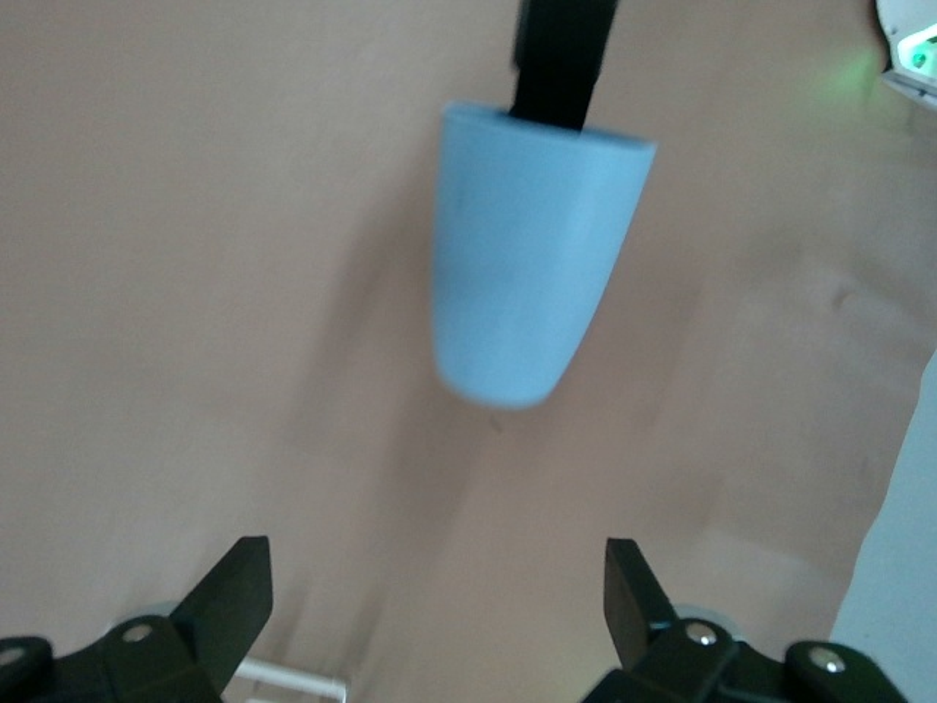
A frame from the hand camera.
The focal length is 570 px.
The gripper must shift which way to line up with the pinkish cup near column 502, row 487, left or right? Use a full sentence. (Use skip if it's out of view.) skip
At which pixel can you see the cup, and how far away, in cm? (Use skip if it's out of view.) column 530, row 248, 19 cm
